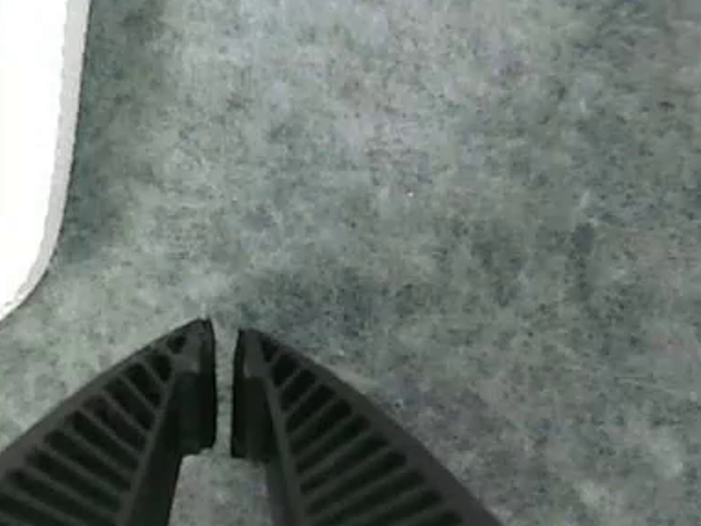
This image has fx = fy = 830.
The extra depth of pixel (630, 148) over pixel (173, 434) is three centimetres.
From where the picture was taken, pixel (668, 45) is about fifteen centimetres away.
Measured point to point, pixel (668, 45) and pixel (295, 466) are ten centimetres apart.
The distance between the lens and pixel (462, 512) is nine centimetres.
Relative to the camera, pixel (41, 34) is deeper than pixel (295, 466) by three centimetres.
